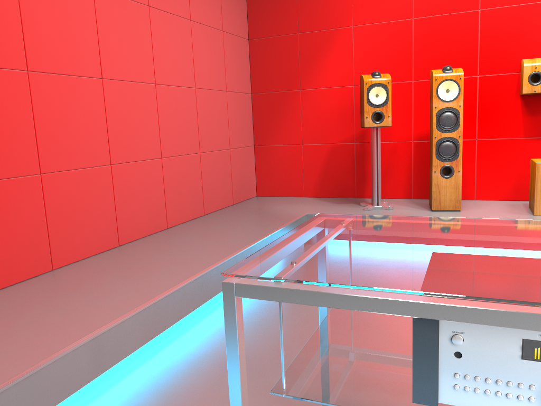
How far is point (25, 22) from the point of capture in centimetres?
225

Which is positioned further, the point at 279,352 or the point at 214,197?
the point at 214,197

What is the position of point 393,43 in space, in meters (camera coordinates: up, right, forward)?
(1.34, 1.04, 3.93)

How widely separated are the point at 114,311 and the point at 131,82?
1.65m

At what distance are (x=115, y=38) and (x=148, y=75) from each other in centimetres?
34

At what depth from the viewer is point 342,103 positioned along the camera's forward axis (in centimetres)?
419

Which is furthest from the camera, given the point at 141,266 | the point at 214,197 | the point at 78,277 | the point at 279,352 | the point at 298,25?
the point at 298,25

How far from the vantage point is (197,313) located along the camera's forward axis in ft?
7.94

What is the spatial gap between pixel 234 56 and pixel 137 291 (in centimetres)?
274

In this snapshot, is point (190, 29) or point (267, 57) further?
point (267, 57)

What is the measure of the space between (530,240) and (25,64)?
2271 millimetres

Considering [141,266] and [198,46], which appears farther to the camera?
[198,46]

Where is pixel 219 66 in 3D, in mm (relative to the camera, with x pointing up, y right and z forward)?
(1146, -430, 3948)

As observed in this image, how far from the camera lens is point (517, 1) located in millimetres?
3534

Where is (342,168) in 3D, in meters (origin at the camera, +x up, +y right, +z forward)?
(0.32, 0.66, 4.28)

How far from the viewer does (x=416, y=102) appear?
3938 mm

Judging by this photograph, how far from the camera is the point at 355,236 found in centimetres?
101

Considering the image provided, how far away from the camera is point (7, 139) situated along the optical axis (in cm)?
217

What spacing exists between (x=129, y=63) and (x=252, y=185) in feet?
6.38

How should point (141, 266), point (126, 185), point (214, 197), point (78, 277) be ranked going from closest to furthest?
point (78, 277)
point (141, 266)
point (126, 185)
point (214, 197)

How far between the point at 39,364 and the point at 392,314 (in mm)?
1191

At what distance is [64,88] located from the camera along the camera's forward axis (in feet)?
8.09

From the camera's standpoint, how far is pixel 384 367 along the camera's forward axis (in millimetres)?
875
